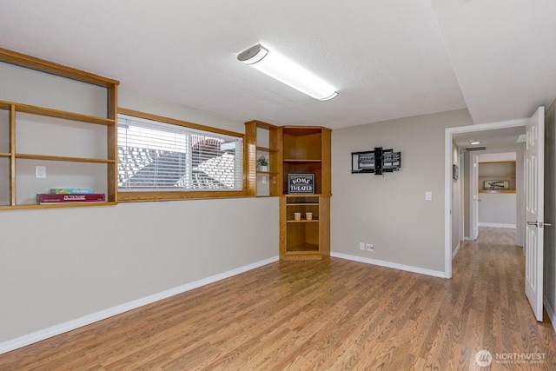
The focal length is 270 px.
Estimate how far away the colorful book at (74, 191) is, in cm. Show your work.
Edges: (49, 191), (93, 191)
Physical size: about 39.2 cm
Size in pixels = 93 - 49 = 44 px
Distance from the camera = focal length * physical size / size in pixels = 270 * 39.2 / 44 = 240.5 cm
